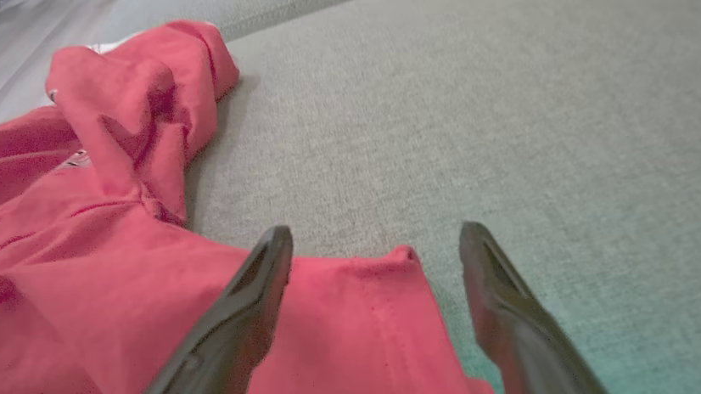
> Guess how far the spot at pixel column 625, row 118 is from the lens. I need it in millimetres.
160 millimetres
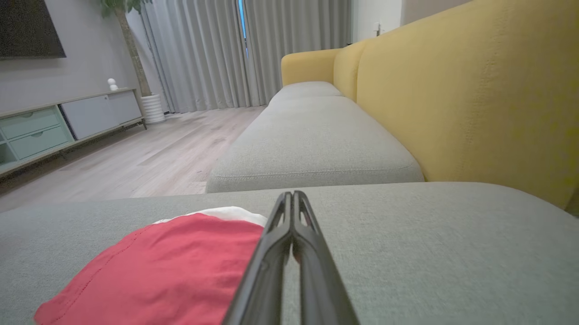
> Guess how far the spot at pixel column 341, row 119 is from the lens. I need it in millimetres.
832 millimetres
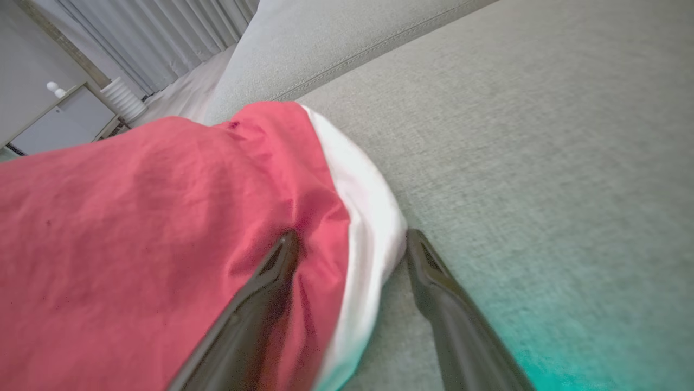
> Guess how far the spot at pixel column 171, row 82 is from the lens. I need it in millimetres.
3120 millimetres
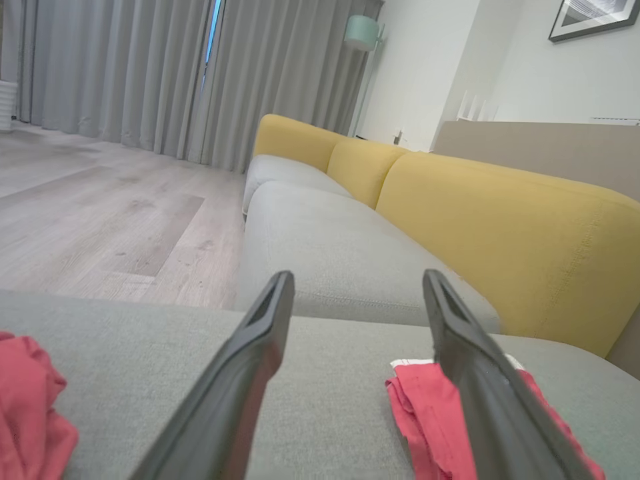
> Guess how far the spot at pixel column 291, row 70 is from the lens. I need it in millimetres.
3336 millimetres
